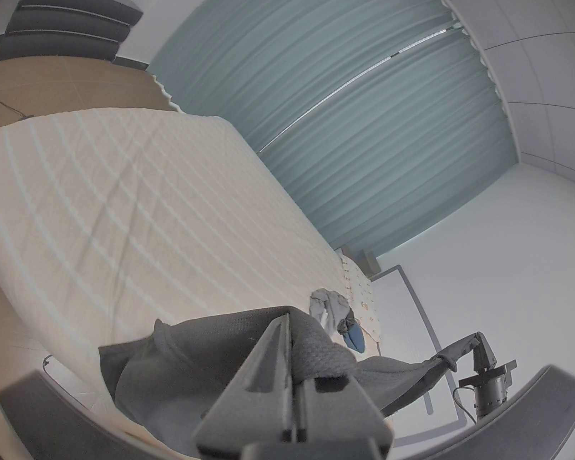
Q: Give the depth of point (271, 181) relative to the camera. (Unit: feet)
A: 4.3 ft
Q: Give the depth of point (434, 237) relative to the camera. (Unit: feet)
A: 5.2 ft
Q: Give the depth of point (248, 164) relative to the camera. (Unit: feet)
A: 3.7 ft
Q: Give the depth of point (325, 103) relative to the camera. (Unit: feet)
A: 4.5 ft
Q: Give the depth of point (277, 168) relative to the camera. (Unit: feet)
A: 5.5 ft
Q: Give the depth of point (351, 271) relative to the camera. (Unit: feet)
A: 4.9 ft
